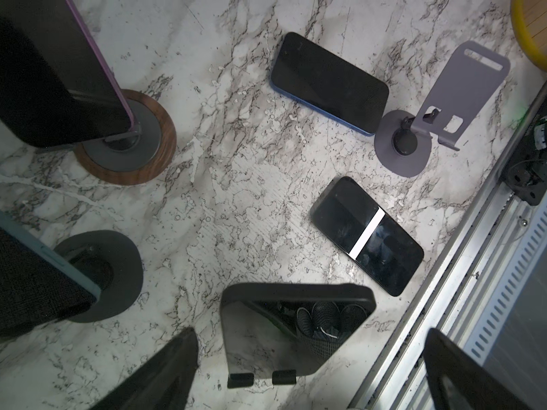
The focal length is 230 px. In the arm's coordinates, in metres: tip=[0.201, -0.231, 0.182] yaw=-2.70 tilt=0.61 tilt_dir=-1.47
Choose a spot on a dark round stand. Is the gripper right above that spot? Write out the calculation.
Dark round stand: at (100, 252)
Spot straight below the gripper: (273, 271)
Gap right in the image ≈ -0.170 m
Gap up in the image ≈ 0.023 m
Image right, in the arm's axes = (cos(yaw), sin(yaw)) = (cos(-2.70), sin(-2.70)) = (-0.904, -0.427)
Image up, in the arm's axes = (-sin(yaw), cos(yaw)) = (0.427, -0.904)
Move = gap right × image right + gap up × image up = -0.170 × (-0.904, -0.427) + 0.023 × (0.427, -0.904) = (0.164, 0.052) m
New position = tip + move = (0.201, -0.231) + (0.164, 0.052) = (0.365, -0.179) m
Length of the move = √(0.164² + 0.052²) = 0.172 m
Lined up (within 0.02 m)? 0.172 ≥ 0.02, so no
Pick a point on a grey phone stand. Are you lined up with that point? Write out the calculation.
Grey phone stand: at (476, 69)
Spot straight below the gripper: (273, 271)
Gap right in the image ≈ 0.172 m
Gap up in the image ≈ 0.179 m
Image right, in the arm's axes = (cos(yaw), sin(yaw)) = (cos(-2.70), sin(-2.70)) = (-0.904, -0.427)
Image up, in the arm's axes = (-sin(yaw), cos(yaw)) = (0.427, -0.904)
Move = gap right × image right + gap up × image up = 0.172 × (-0.904, -0.427) + 0.179 × (0.427, -0.904) = (-0.079, -0.235) m
New position = tip + move = (0.201, -0.231) + (-0.079, -0.235) = (0.122, -0.466) m
Length of the move = √((-0.079)² + (-0.235)²) = 0.248 m
Lined up (within 0.02 m)? 0.248 ≥ 0.02, so no
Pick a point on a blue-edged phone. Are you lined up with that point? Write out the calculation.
Blue-edged phone: at (312, 76)
Spot straight below the gripper: (273, 271)
Gap right in the image ≈ 0.043 m
Gap up in the image ≈ 0.217 m
Image right, in the arm's axes = (cos(yaw), sin(yaw)) = (cos(-2.70), sin(-2.70)) = (-0.904, -0.427)
Image up, in the arm's axes = (-sin(yaw), cos(yaw)) = (0.427, -0.904)
Move = gap right × image right + gap up × image up = 0.043 × (-0.904, -0.427) + 0.217 × (0.427, -0.904) = (0.054, -0.215) m
New position = tip + move = (0.201, -0.231) + (0.054, -0.215) = (0.255, -0.446) m
Length of the move = √(0.054² + (-0.215)²) = 0.222 m
Lined up (within 0.02 m)? 0.222 ≥ 0.02, so no
